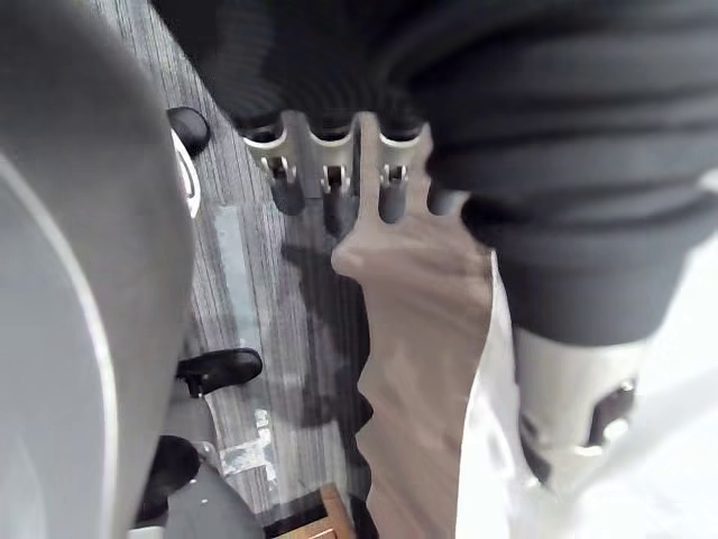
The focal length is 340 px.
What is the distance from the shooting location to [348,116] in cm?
9.2

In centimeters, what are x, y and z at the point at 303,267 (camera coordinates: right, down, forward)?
(-12.6, -2.3, 66.2)

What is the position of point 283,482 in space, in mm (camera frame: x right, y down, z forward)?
(-184, 441, 743)

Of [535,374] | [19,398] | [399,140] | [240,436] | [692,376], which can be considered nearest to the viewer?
[19,398]

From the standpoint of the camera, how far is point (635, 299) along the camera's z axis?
57 mm

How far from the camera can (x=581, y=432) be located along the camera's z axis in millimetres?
75

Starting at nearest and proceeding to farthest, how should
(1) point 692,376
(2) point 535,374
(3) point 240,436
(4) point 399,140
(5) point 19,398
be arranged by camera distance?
(5) point 19,398
(2) point 535,374
(4) point 399,140
(1) point 692,376
(3) point 240,436

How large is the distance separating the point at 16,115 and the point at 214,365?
60.7 centimetres

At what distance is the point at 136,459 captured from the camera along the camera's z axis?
0.224 feet

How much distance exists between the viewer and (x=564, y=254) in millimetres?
56

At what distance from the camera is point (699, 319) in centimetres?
16.9

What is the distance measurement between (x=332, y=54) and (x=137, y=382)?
0.069m

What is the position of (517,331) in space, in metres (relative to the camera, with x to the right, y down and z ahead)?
(0.032, 0.011, 0.073)

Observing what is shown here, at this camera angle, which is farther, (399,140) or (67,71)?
(399,140)

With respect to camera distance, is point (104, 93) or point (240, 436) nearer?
point (104, 93)

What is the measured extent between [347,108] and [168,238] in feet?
0.188

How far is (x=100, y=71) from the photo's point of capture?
82mm

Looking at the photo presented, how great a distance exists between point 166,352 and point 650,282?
0.089 metres

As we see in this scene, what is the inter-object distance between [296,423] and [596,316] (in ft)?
2.489

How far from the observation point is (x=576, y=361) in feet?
0.219

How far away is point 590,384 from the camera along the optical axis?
6.9cm

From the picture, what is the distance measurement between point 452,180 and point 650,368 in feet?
0.628

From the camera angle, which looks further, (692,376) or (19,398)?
(692,376)
